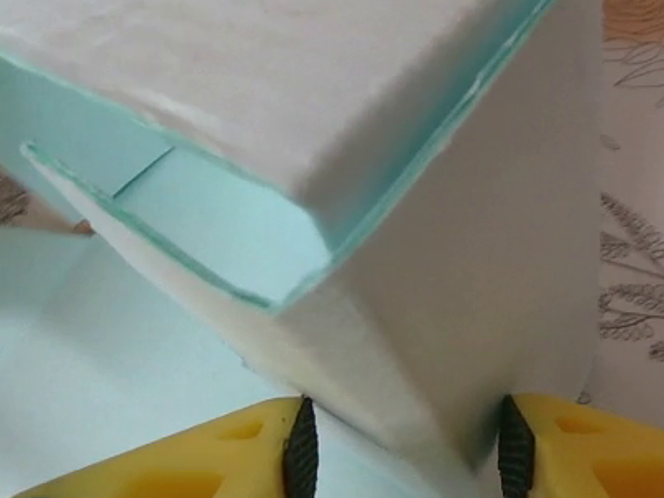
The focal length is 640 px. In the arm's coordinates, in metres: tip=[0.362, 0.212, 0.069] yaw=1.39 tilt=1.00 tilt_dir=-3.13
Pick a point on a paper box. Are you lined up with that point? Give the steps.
Paper box: at (336, 86)
Going straight down, the gripper lands at: (409, 424)
Error right in the image ≈ 0.010 m (measured in the arm's xy plane; from this camera angle, the point appears left of the landing spot)
Error up in the image ≈ 0.019 m
Image right, in the arm's axes = (cos(yaw), sin(yaw)) = (cos(1.39), sin(1.39)) = (0.180, 0.984)
Image up, in the arm's axes = (-sin(yaw), cos(yaw)) = (-0.984, 0.180)
Move = error right × image right + error up × image up = 0.010 × (0.180, 0.984) + 0.019 × (-0.984, 0.180) = (-0.017, 0.013) m
New position = tip + move = (0.362, 0.212) + (-0.017, 0.013) = (0.345, 0.225) m
Distance to move = √((-0.017)² + 0.013²) = 0.021 m
Lined up (within 0.02 m)? 0.021 ≥ 0.02, so no
